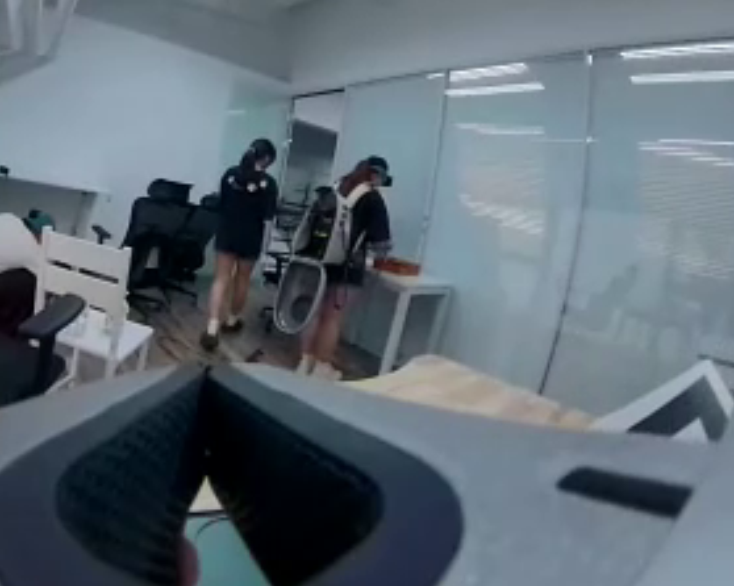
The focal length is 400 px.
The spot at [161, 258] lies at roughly 2.6 meters from the camera.
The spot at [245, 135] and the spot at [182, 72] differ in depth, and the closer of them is the spot at [182, 72].
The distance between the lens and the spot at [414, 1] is 3.1 meters.
